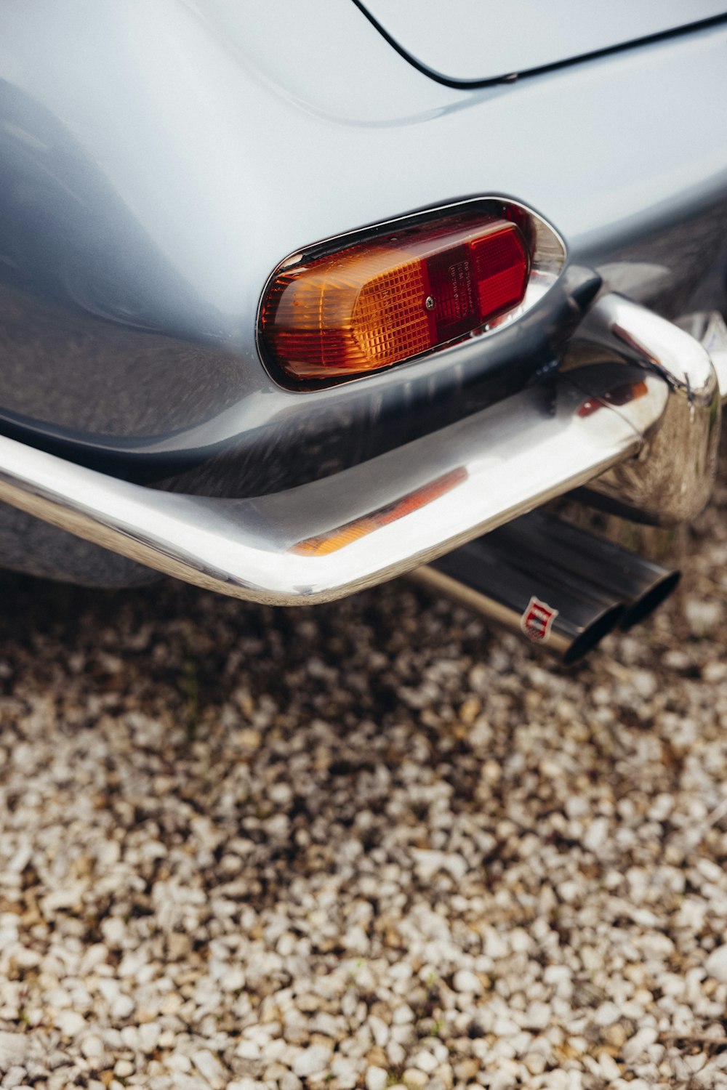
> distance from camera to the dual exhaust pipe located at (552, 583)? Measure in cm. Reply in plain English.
It's roughly 93.6 centimeters from the lens.
